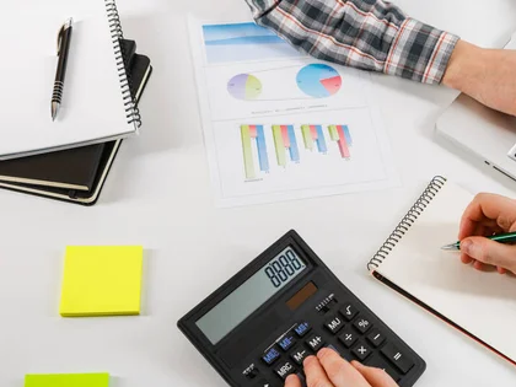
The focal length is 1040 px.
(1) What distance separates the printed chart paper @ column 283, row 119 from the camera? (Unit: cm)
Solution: 103.1 cm
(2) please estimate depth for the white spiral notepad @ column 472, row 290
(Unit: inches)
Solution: 38.0 in
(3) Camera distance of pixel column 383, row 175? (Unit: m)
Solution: 1.020 m
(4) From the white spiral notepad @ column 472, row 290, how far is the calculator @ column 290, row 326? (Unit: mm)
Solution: 174 mm
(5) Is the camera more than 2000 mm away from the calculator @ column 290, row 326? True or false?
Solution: False
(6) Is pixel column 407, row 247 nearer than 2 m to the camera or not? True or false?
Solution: True
